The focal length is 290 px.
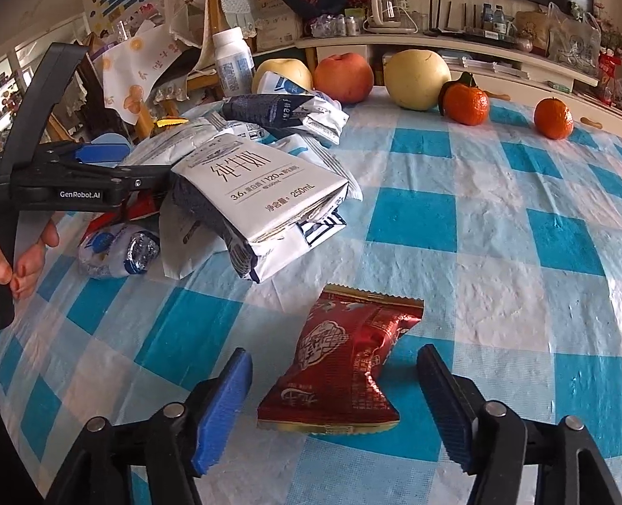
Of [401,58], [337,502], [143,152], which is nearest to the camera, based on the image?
[337,502]

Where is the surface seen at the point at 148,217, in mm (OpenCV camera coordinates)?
(-142, -33, 225)

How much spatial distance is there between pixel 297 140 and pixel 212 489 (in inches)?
8.90

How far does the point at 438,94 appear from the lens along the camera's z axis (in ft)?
0.888

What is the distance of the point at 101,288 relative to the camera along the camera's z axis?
19.0cm

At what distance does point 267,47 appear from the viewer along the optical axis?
1.266m

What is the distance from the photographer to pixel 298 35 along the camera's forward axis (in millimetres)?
1183

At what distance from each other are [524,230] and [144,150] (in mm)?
306

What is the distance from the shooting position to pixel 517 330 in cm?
11.2

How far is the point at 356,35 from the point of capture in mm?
1021

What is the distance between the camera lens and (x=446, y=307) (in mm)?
130

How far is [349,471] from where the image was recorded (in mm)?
89

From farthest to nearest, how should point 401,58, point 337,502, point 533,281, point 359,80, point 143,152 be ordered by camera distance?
point 359,80 > point 401,58 > point 143,152 > point 533,281 > point 337,502

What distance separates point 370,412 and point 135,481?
0.411 feet

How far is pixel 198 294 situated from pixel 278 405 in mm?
99

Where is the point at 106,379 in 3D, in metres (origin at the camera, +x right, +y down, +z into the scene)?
(-0.128, 0.074, 0.134)

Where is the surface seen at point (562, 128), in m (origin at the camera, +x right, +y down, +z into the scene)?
(0.276, -0.149, 0.213)

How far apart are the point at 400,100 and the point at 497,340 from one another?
290 millimetres

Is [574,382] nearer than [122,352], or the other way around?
[574,382]

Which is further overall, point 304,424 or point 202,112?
point 202,112

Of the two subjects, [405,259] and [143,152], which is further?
[143,152]

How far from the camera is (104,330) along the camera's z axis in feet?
0.525

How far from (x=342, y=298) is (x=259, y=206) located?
5.1cm
